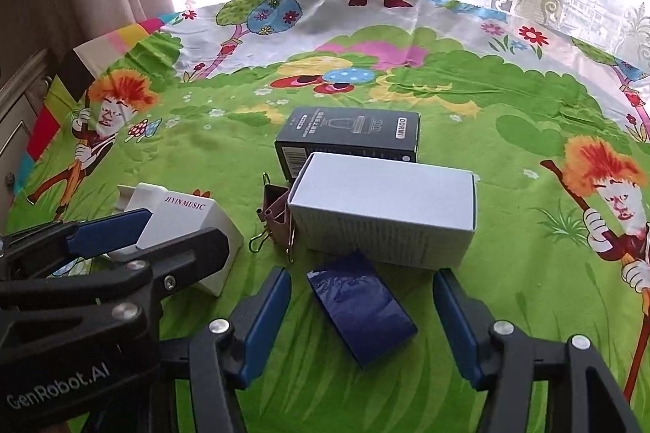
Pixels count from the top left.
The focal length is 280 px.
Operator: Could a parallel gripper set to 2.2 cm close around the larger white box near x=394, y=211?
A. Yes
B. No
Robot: B.
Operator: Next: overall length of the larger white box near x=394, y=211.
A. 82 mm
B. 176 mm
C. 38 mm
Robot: A.
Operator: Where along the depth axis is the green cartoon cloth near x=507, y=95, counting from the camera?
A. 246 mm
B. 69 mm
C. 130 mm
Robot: A.
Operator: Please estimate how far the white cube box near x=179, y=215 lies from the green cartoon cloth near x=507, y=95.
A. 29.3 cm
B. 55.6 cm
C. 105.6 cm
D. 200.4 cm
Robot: A.
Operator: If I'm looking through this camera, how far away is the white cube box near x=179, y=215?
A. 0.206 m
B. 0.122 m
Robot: B.
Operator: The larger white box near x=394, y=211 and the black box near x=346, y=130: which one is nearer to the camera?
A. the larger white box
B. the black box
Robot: A.
